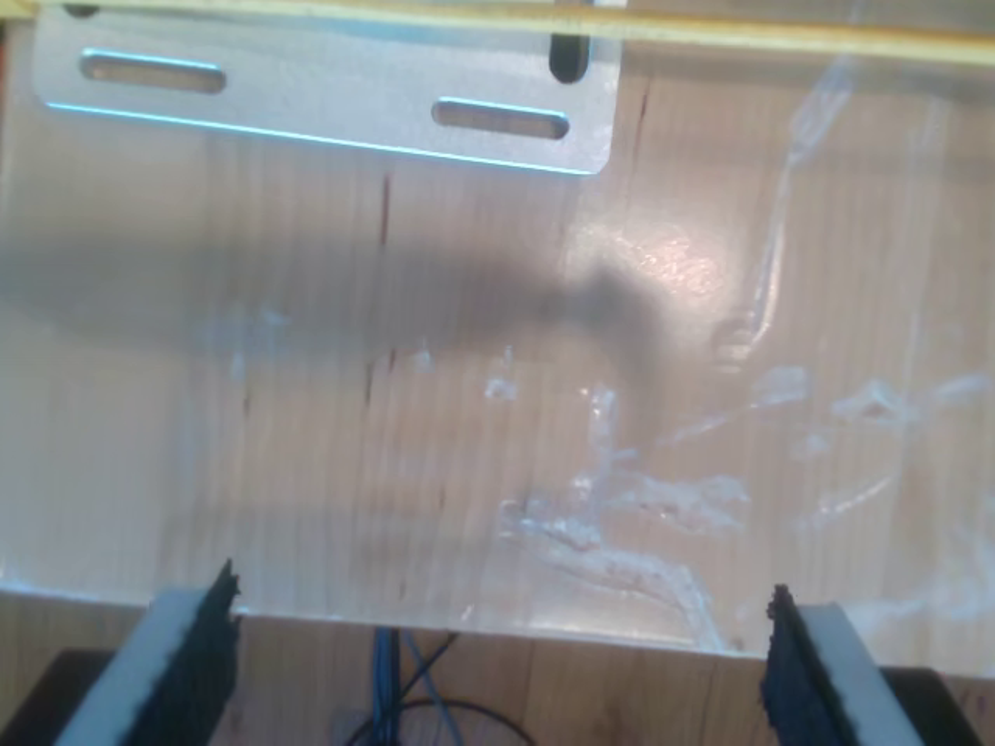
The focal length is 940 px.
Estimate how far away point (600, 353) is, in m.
0.223
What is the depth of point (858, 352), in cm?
23.0
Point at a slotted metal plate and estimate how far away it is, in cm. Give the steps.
Location: (328, 94)
Endpoints: (32, 50), (614, 109)
Span in the image = sqrt((614 - 32)^2 + (109 - 50)^2) = 585 px
Real span: about 12.5 cm
Depth = focal length * real span / span in the image = 940 * 12.5 / 585 = 20.1 cm
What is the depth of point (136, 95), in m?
0.204
